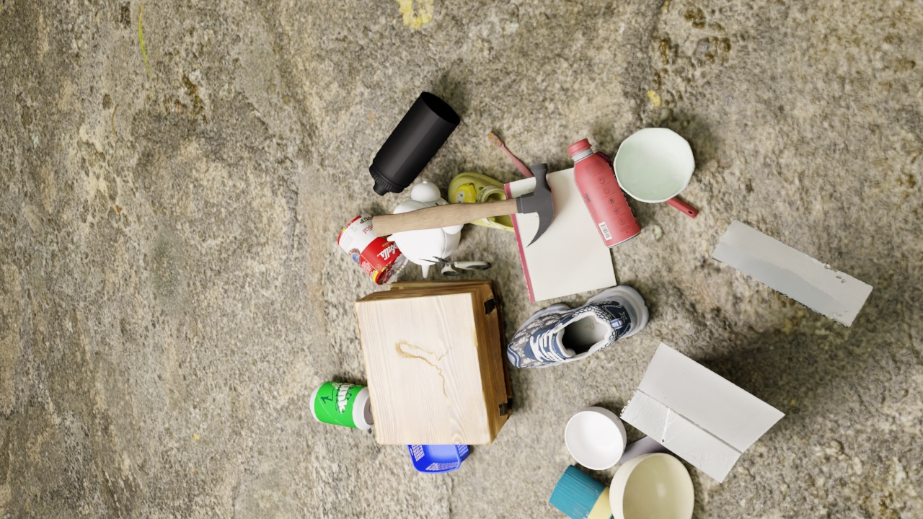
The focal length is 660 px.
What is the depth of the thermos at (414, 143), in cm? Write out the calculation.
Edges: (445, 102), (376, 193)
Real size across the view ≈ 21.0 cm
Size in pixels = sqrt((445 - 376)^2 + (193 - 102)^2) = 114 px
Distance from the camera = focal length * real size / size in pixels = 660 * 21.0 / 114 = 121.6 cm
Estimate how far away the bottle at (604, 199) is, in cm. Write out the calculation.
Edges: (577, 141), (625, 241)
Real size across the view ≈ 17.8 cm
Size in pixels = sqrt((625 - 577)^2 + (241 - 141)^2) = 111 px
Distance from the camera = focal length * real size / size in pixels = 660 * 17.8 / 111 = 105.8 cm
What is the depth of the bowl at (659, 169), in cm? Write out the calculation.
Edges: (613, 165), (695, 165)
Real size across the view ≈ 12.6 cm
Size in pixels = 695 - 613 = 82 px
Distance from the camera = focal length * real size / size in pixels = 660 * 12.6 / 82 = 101.4 cm
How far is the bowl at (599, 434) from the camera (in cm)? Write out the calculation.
Edges: (595, 406), (595, 470)
Real size across the view ≈ 11.1 cm
Size in pixels = 470 - 406 = 64 px
Distance from the camera = focal length * real size / size in pixels = 660 * 11.1 / 64 = 114.5 cm
